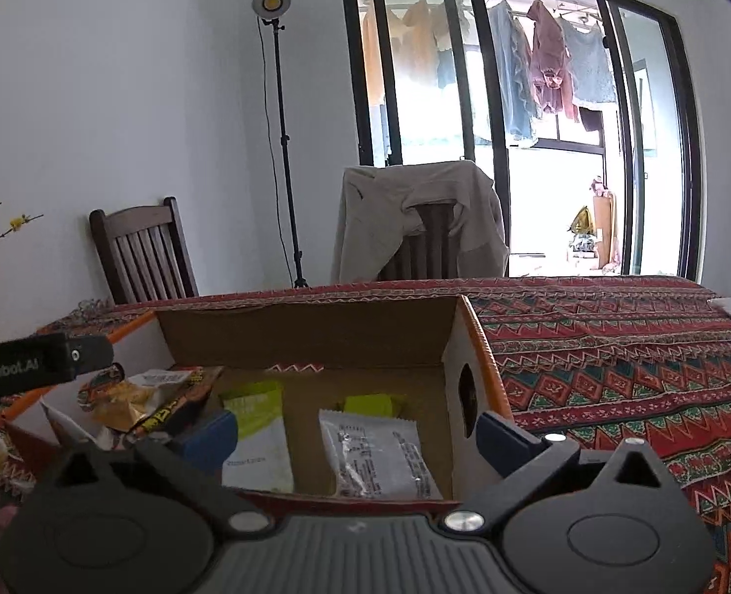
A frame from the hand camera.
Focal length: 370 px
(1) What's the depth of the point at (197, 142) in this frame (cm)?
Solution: It's about 126 centimetres away.
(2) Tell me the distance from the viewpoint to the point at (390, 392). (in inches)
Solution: Roughly 12 inches from the viewpoint.
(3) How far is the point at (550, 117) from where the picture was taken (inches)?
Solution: I'd estimate 115 inches.
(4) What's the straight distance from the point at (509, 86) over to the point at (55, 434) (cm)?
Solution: Around 262 centimetres, point to point.
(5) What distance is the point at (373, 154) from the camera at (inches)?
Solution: I'd estimate 73 inches.
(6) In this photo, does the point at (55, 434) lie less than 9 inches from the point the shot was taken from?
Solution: yes
